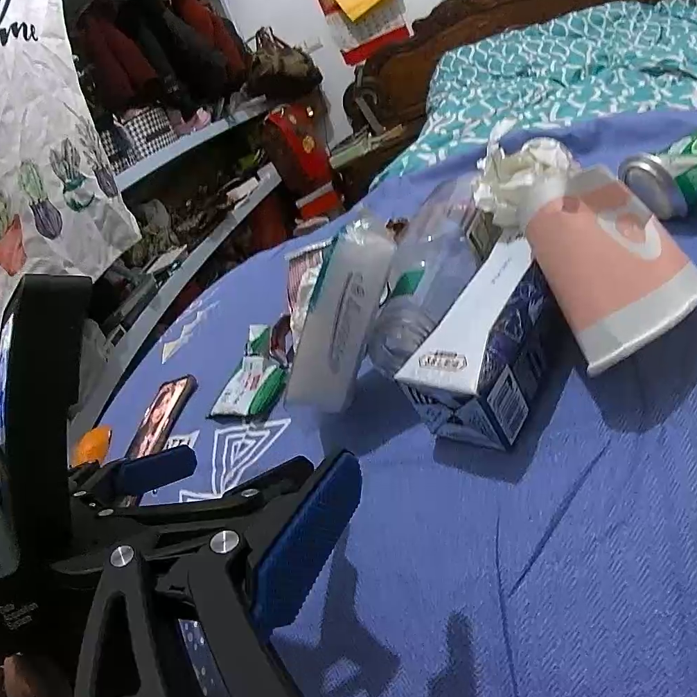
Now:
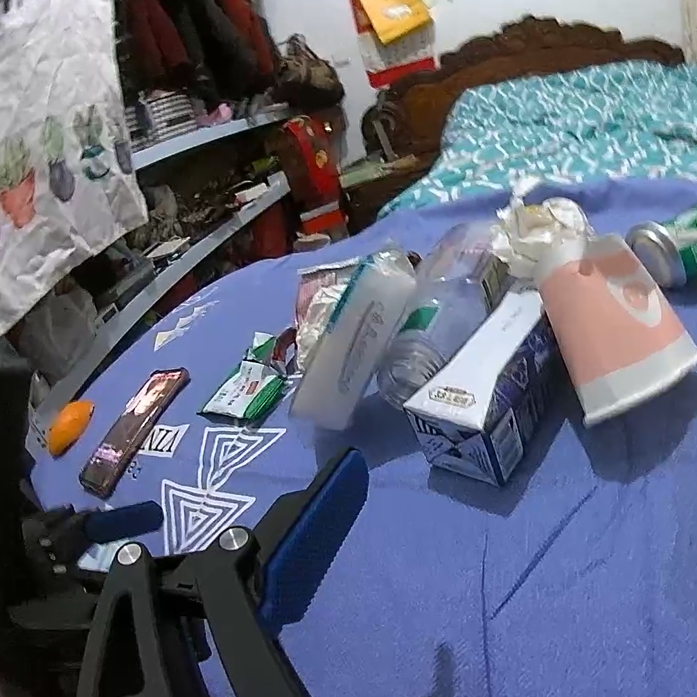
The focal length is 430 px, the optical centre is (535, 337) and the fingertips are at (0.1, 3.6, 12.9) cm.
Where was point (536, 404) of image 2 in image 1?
[537, 357]
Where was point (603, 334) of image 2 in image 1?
[598, 273]
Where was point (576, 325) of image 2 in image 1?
[568, 267]
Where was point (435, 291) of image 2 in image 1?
[423, 253]
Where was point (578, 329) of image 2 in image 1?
[570, 271]
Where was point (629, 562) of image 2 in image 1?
[651, 524]
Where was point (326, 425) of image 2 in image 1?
[324, 408]
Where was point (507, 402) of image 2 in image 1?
[502, 360]
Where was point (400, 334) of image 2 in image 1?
[388, 303]
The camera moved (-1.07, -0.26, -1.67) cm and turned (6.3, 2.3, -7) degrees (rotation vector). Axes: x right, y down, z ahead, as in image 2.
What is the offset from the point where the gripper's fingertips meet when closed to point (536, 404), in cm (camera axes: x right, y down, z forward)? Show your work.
Same point in image 1: (537, 357)
Lens distortion: small
Without the rotation = (537, 357) rotated by (-6.3, -2.3, 7) degrees = (514, 404)
Parallax in x = 514 - 536 = -22 px
Pixels from centre = 514 - 535 = -21 px
Depth = (focal length * move right - pixels from centre * move ahead) / parallax = (430 * (-1.07) - (-21) * (-1.67)) / (-22) = (-460.1 - 35.07) / (-22) = -495.17 / (-22) = 22.5 cm
Right of the camera = (x - centre x) * depth / focal length = (536 - 535) * 22.5 / 430 = 0.1 cm
Down from the camera = (y - centre y) * depth / focal length = (404 - 337) * 22.5 / 430 = 3.5 cm
Offset = (right, down, depth) - fingertips = (0.1, 3.5, 22.5) - (0.1, 3.6, 12.9) = (0.0, -0.1, 9.6) cm
If I closed now, would that point be between the fingertips? no
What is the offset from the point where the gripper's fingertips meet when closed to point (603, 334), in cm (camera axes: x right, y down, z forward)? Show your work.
Same point in image 1: (598, 273)
Lens distortion: small
Without the rotation = (598, 273) rotated by (-6.3, -2.3, 7) degrees = (584, 328)
Parallax in x = 584 - 603 = -19 px
Pixels from centre = 584 - 535 = 49 px
Depth = (focal length * move right - pixels from centre * move ahead) / parallax = (430 * (-1.07) - 49 * (-1.67)) / (-19) = (-460.1 - (-81.83)) / (-19) = -378.27 / (-19) = 19.9 cm
Right of the camera = (x - centre x) * depth / focal length = (603 - 535) * 19.9 / 430 = 3.1 cm
Down from the camera = (y - centre y) * depth / focal length = (334 - 337) * 19.9 / 430 = -0.1 cm
Offset = (right, down, depth) - fingertips = (3.1, -0.1, 19.9) - (0.1, 3.6, 12.9) = (3.0, -3.7, 7.0) cm
If I closed now, would that point be between the fingertips? no
